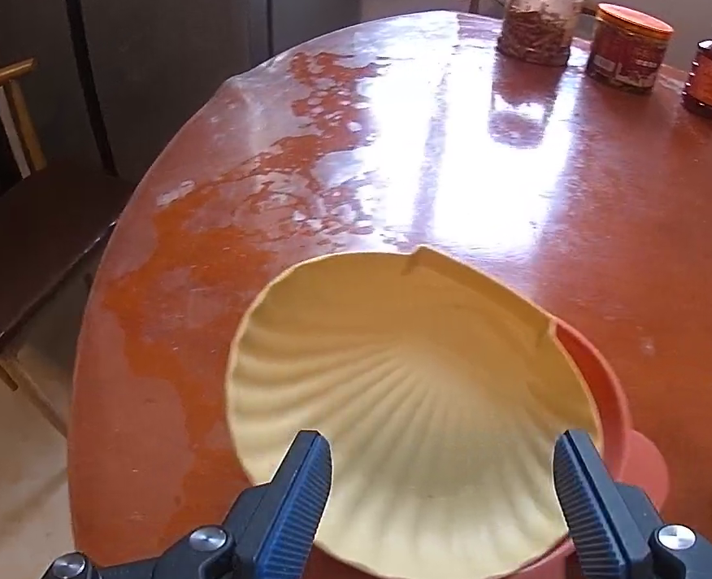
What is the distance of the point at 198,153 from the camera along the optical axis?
0.392 meters

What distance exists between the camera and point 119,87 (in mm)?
1017

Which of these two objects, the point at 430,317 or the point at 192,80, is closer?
the point at 430,317

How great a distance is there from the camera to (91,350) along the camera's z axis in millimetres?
254

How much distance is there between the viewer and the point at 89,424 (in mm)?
223

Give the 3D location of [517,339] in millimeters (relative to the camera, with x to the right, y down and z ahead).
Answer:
(75, 23, 223)

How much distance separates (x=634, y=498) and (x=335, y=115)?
415mm

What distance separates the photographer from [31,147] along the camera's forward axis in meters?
0.974

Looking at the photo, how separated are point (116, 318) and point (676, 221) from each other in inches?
16.14

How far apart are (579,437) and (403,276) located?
0.138 meters

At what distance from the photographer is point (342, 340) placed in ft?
0.719

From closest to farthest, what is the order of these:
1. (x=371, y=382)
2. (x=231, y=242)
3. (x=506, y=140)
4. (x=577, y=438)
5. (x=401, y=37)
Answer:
(x=577, y=438)
(x=371, y=382)
(x=231, y=242)
(x=506, y=140)
(x=401, y=37)

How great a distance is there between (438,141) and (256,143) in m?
0.153

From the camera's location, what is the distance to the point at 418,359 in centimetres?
22.3

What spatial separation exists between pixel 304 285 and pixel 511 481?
4.73 inches

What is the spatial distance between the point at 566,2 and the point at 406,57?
21.4 cm

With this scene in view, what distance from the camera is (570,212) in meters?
0.341

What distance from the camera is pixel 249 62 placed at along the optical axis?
2.934ft

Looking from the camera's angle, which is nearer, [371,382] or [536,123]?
[371,382]

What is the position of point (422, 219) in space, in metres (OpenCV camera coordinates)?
(0.044, -0.046, 0.329)

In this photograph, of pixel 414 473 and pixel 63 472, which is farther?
pixel 63 472

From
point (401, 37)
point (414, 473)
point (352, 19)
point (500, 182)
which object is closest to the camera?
point (414, 473)

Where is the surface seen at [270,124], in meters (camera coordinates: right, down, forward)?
(-0.080, -0.145, 0.423)
